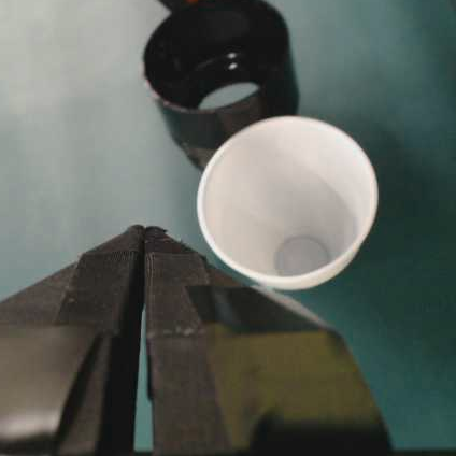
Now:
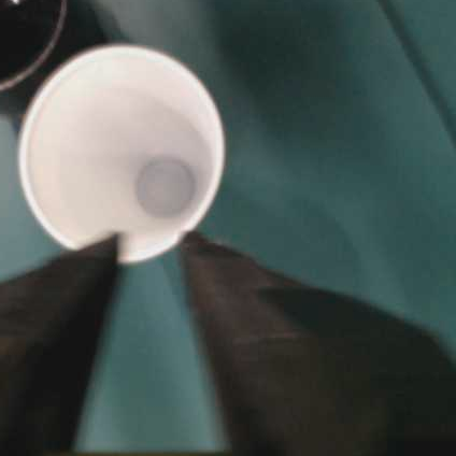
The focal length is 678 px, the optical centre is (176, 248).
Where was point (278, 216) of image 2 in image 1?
[398, 291]
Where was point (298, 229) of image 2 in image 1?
[416, 304]
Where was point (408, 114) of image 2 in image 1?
out of view
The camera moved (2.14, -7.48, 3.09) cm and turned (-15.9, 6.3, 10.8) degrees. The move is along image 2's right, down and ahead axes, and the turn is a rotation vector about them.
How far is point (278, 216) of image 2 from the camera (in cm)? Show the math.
In image 1: (398, 291)
Lens distortion: small
With the camera's turn undone = (398, 291) rotated by (15.9, -6.3, -10.8) degrees = (309, 67)
Disparity in y = 67 - 216 = -149 px
Pixels from centre = 67 - 248 = -181 px
Depth = (focal length × move down - pixels from centre × move ahead) / disparity = (678 × (-7.48) - (-181) × 3.09) / (-149) = (-5071.44 - (-559.29)) / (-149) = -4512.15 / (-149) = 30.3 cm
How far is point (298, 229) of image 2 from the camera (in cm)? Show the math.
In image 1: (416, 304)
Lens distortion: small
With the camera's turn undone = (416, 304) rotated by (15.9, -6.3, -10.8) degrees = (328, 77)
Disparity in y = 77 - 229 = -152 px
Pixels from centre = 77 - 248 = -171 px
Depth = (focal length × move down - pixels from centre × move ahead) / disparity = (678 × (-7.48) - (-171) × 3.09) / (-152) = (-5071.44 - (-528.39)) / (-152) = -4543.05 / (-152) = 29.9 cm
